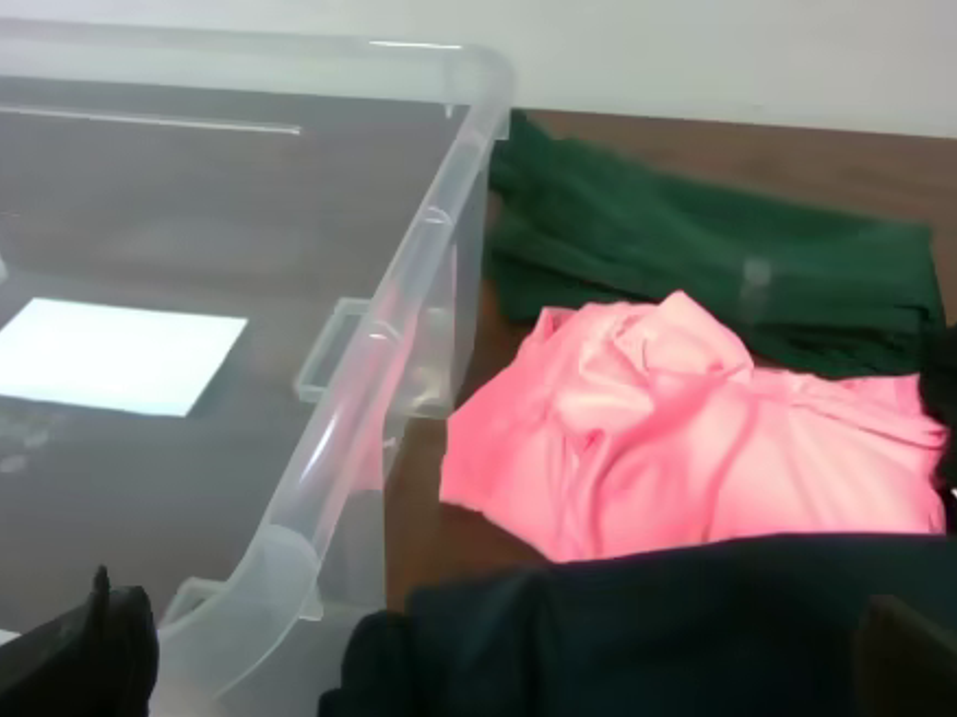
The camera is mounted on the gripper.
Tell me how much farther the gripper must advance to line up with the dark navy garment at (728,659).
0.070 m or so.
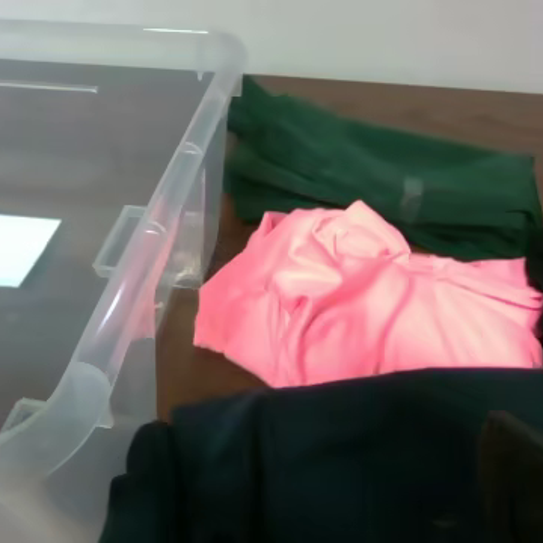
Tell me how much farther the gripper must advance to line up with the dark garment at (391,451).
0.073 m or so.
